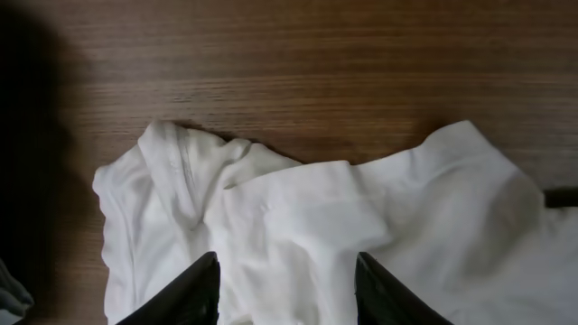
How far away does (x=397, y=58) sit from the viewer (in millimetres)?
167

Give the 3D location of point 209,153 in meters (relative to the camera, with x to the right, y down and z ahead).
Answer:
(-0.049, -0.006, 0.178)

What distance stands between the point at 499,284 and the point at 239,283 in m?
0.164

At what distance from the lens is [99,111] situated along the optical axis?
0.599ft

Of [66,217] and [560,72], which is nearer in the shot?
[560,72]

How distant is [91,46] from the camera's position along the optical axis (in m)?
0.178

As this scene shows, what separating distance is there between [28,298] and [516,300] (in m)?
0.318

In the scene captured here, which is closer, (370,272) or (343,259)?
(370,272)

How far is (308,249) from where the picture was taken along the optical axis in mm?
185

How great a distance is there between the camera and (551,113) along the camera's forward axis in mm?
165

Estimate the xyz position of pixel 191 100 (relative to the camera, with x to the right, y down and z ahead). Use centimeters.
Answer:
(-6.0, -3.8, 17.8)

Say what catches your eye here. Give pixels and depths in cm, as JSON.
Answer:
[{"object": "white fabric", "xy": [298, 217], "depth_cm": 18.2}]

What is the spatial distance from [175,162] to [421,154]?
0.146 metres

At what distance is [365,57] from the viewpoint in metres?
0.168

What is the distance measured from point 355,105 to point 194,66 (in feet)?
0.323

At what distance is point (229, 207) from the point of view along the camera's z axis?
0.183 m

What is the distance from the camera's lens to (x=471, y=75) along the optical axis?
0.544 feet

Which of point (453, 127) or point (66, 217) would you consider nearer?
point (453, 127)
